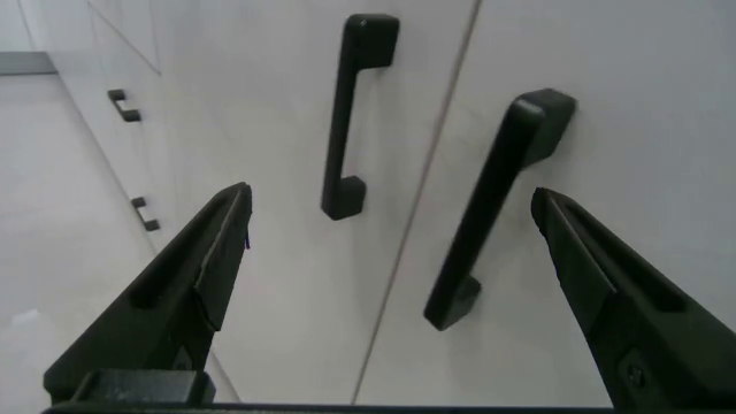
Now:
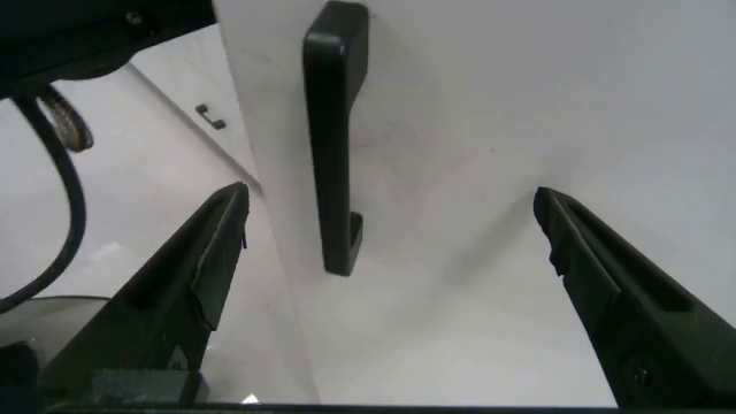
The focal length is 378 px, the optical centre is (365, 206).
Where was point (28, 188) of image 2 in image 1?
out of view
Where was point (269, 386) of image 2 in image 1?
out of view
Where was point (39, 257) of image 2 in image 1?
out of view
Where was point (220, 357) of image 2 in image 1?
out of view
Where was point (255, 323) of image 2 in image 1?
out of view
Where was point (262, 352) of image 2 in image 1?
out of view
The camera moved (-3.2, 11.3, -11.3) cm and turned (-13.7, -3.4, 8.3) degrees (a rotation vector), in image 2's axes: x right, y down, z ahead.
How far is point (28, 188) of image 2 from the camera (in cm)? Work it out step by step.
In image 1: out of view, so can't triangulate
Depth: about 101.4 cm
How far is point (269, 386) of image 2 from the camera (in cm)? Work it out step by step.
In image 1: out of view, so can't triangulate
Depth: about 69.7 cm
